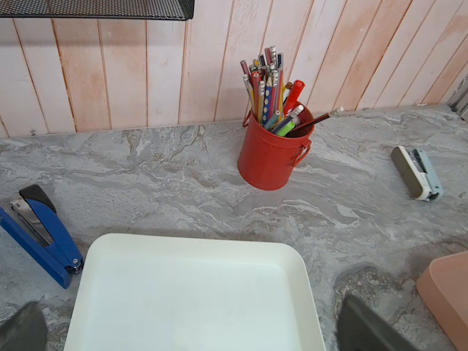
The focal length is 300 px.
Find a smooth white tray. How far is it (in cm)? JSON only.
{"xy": [188, 274], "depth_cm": 38.2}
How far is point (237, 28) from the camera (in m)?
0.505
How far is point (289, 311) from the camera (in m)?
0.362
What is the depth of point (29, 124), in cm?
53.3
